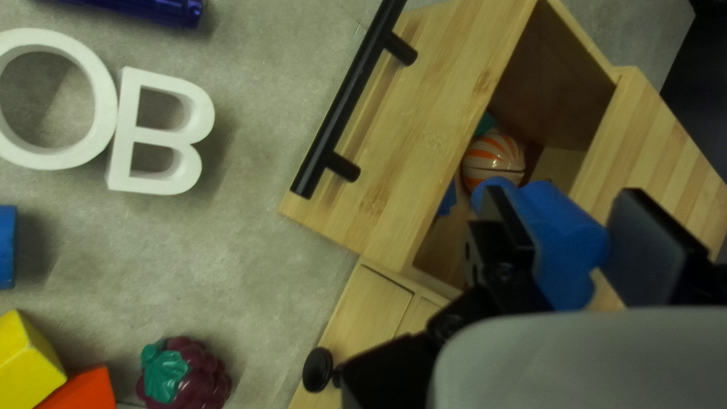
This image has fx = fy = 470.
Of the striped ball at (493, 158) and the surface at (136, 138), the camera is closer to the surface at (136, 138).
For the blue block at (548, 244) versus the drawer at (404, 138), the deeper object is the drawer.
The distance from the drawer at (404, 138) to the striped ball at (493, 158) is 14.2 cm.
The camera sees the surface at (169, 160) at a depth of 29.4 cm.
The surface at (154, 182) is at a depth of 25.5 cm.
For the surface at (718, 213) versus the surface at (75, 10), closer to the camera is the surface at (75, 10).
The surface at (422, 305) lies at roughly 29.9 cm from the camera.
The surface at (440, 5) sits 27.5 cm from the camera.
